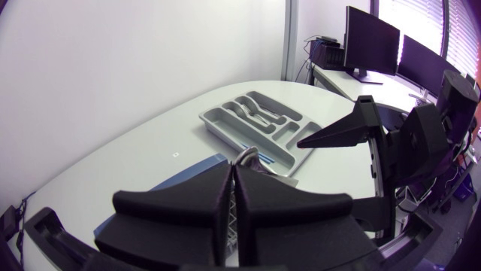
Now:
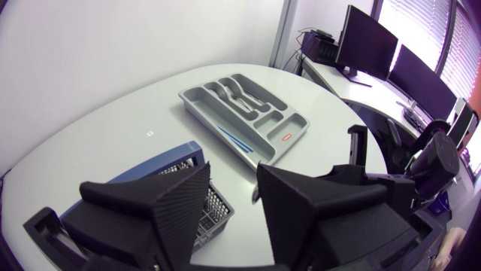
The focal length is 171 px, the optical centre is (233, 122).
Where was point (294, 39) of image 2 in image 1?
[302, 49]
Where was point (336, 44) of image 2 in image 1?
[342, 47]
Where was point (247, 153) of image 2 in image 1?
[269, 165]
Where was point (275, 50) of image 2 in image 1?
[284, 62]
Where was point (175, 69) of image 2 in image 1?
[192, 93]
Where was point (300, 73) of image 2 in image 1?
[312, 82]
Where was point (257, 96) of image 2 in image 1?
[273, 110]
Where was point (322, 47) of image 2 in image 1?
[329, 52]
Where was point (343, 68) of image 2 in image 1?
[353, 71]
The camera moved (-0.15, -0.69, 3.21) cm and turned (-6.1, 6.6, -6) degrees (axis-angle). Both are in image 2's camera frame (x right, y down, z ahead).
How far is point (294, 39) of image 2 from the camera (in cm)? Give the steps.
Same point in image 1: (302, 49)
Lens distortion: too large to triangulate
Depth by eye ≈ 137.1 cm
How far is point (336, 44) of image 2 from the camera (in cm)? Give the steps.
Same point in image 1: (342, 47)
Lens distortion: too large to triangulate
Depth by eye ≈ 108.9 cm
